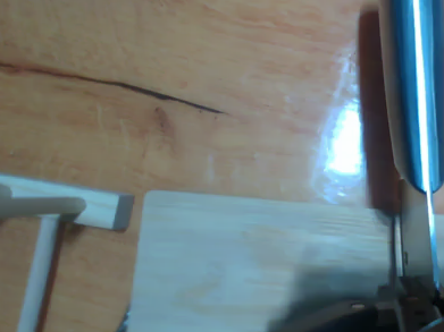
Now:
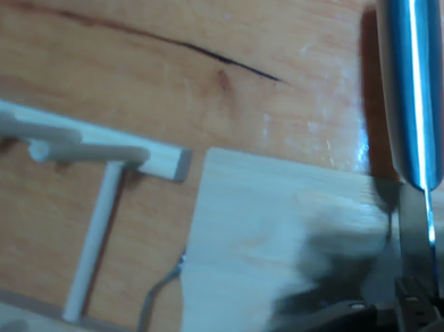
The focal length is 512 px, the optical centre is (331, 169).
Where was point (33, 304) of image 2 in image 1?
out of view
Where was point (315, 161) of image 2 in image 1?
[265, 193]
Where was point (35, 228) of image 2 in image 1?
out of view
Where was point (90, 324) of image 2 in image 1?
out of view
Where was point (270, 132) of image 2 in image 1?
[216, 167]
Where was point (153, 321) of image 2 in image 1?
out of view
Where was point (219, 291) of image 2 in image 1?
out of view
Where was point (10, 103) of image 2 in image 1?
out of view
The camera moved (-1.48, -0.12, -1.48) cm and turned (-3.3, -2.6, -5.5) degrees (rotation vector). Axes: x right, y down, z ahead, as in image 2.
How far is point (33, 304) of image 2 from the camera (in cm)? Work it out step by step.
Match in image 1: out of view, so can't triangulate
Depth by eye ~ 31.4 cm
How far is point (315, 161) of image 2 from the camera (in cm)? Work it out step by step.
Match in image 1: (265, 193)
Lens distortion: small
With the camera's turn undone = (265, 193) rotated by (3.3, 2.6, 5.5) degrees = (288, 158)
Shift in x = 288 - 315 = -27 px
Pixels from centre = 288 - 331 = -43 px
Depth = (focal length * move right - pixels from centre * move ahead) / shift = (512 * (-1.48) - (-43) * (-1.48)) / (-27) = (-757.76 - 63.64) / (-27) = -821.4 / (-27) = 30.4 cm
